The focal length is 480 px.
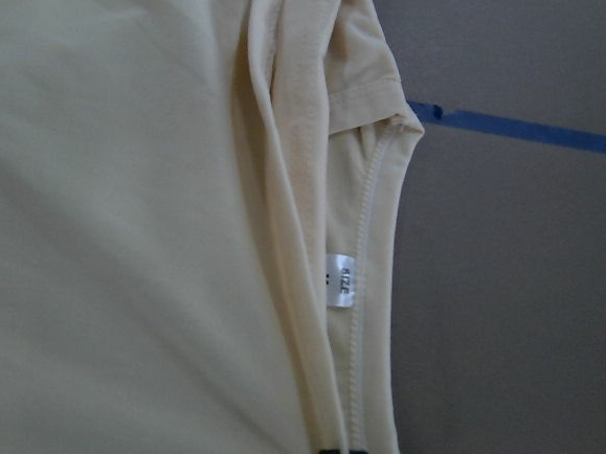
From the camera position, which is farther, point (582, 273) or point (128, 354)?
point (582, 273)

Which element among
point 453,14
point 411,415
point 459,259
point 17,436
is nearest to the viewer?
point 17,436

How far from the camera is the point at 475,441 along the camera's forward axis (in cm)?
18.7

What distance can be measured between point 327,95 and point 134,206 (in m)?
0.09

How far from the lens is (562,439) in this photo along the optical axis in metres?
0.19

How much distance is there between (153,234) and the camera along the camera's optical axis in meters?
0.18

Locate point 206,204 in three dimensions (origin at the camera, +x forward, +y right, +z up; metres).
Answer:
(0.189, -0.038, 0.009)

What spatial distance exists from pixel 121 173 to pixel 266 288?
0.236 ft

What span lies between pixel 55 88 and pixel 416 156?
0.16 metres

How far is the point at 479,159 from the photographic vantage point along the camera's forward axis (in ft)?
0.74

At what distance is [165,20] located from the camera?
0.703 ft

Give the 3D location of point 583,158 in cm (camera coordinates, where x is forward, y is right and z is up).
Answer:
(23.4, 13.6, 3.3)

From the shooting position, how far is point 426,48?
0.787 ft

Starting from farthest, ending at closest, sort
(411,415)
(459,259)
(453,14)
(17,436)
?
(453,14) → (459,259) → (411,415) → (17,436)

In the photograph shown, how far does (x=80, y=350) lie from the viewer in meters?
0.17

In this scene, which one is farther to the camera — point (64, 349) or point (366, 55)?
point (366, 55)

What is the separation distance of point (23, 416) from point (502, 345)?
17.8cm

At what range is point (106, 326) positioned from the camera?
0.17 m

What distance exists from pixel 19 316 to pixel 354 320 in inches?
4.67

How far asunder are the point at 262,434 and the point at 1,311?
9.9cm

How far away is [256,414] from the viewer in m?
0.17

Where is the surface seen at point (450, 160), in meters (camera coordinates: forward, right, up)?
(0.223, 0.068, 0.031)

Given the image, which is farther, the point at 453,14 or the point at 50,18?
the point at 453,14
